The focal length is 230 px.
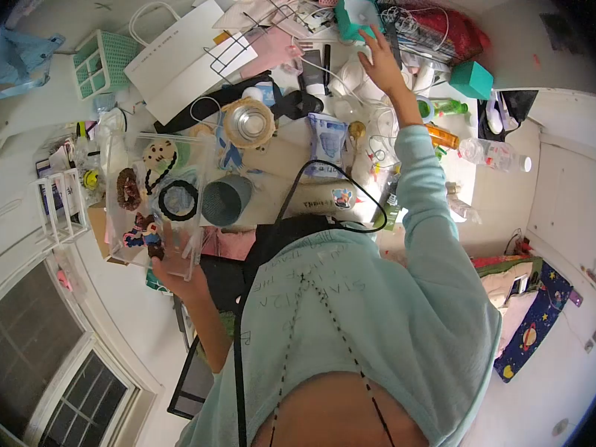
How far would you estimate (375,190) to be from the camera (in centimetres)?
51.8

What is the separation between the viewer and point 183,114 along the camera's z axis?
1.467 feet

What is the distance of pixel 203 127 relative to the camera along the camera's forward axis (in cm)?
46.9

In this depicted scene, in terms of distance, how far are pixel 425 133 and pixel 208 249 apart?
1260 mm

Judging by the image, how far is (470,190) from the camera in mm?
501

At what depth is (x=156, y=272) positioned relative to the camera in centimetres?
29.1

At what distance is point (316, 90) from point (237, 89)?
6.81 inches

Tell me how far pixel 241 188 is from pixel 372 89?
38.7 cm

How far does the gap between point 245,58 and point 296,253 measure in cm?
41.8

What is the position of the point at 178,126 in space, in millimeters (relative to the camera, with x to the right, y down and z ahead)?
(-284, -236, 459)

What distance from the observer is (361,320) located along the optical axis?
0.653ft

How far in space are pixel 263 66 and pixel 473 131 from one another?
1.799 ft

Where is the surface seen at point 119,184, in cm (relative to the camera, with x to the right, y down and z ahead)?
(-26.5, -6.1, 26.2)

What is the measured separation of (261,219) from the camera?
1.813 ft

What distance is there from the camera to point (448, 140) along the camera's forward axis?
453 mm

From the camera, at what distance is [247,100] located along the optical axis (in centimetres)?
34.6

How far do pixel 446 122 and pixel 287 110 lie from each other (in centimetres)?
39.5

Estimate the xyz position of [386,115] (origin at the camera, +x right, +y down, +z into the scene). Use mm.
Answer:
(205, -246, 454)
